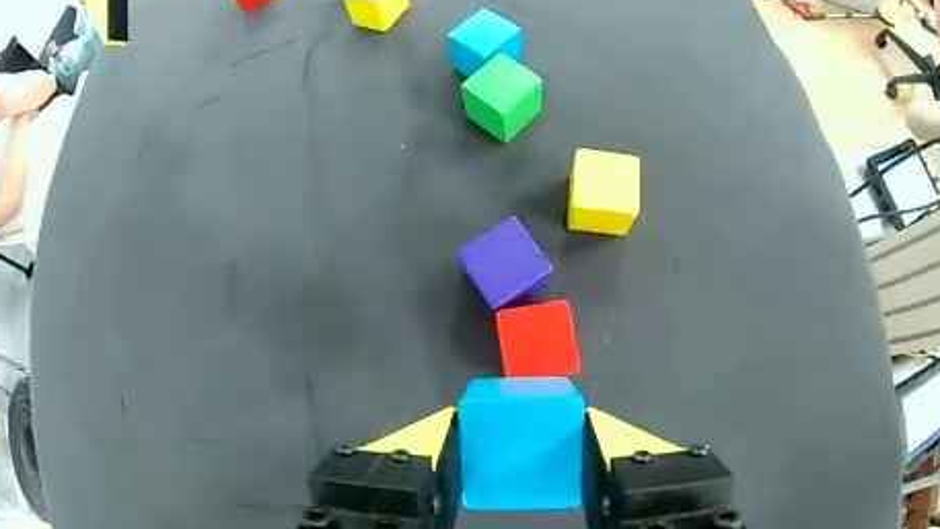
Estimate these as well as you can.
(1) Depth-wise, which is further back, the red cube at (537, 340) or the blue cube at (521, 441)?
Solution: red cube
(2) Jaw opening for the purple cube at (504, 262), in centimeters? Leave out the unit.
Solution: 3.2
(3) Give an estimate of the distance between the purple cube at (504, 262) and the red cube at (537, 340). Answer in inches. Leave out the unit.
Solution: 1.4
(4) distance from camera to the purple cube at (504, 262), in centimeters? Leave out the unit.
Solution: 18.0
